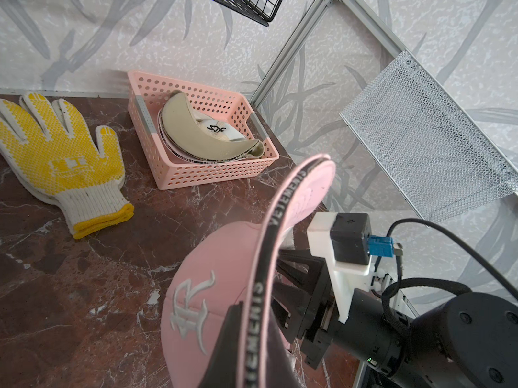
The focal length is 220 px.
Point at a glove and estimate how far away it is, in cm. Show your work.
Position in the image: (68, 157)
Opposite edges: (20, 96), (119, 223)
Span in the image = sqrt((119 - 20)^2 + (223 - 96)^2) = 161 px
Real span ≈ 23.8 cm
Distance = focal length * real span / span in the image = 220 * 23.8 / 161 = 32.5 cm
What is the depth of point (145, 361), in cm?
27.0
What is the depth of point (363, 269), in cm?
17.6
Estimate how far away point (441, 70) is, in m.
0.524
